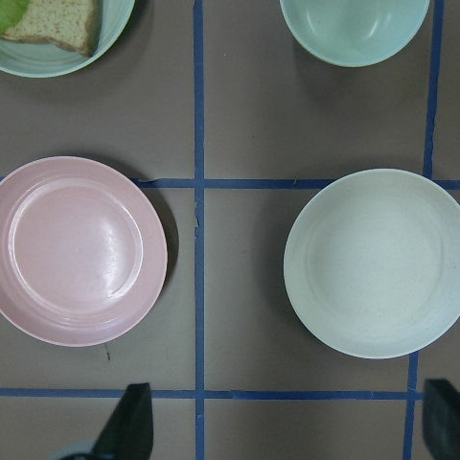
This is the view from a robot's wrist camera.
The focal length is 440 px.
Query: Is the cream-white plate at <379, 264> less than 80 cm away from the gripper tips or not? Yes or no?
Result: yes
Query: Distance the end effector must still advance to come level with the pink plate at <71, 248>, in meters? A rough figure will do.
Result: 0.33 m or so.
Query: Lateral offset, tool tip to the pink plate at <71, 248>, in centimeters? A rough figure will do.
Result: About 21 cm left.
